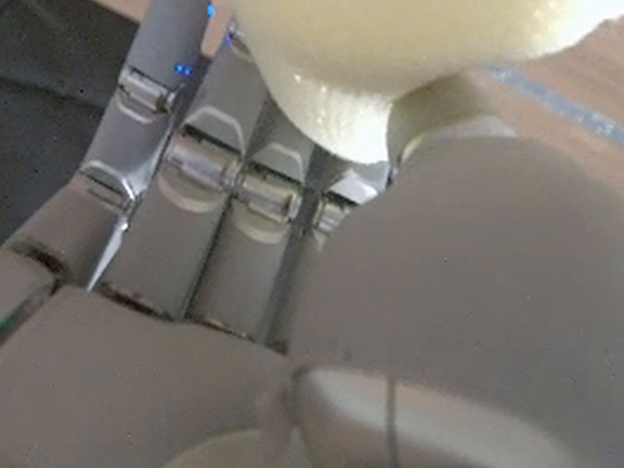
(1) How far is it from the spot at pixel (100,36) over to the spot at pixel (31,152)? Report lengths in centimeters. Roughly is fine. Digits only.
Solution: 12
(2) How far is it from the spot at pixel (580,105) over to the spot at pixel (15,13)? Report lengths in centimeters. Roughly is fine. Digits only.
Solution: 45
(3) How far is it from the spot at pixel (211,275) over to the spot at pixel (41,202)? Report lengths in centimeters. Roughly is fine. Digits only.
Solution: 43
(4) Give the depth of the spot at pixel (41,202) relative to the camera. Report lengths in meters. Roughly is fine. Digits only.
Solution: 0.46
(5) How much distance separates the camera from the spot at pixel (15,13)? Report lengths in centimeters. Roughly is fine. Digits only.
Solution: 44
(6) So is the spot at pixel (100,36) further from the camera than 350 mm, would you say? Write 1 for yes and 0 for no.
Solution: 1
